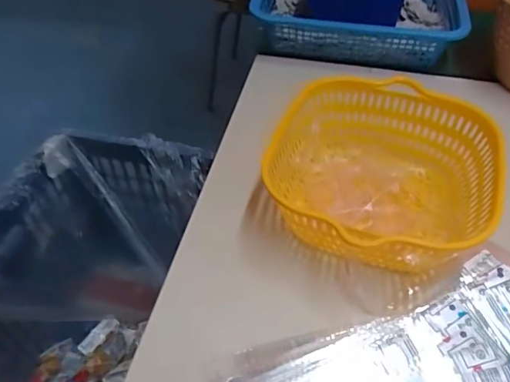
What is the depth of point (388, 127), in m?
0.388
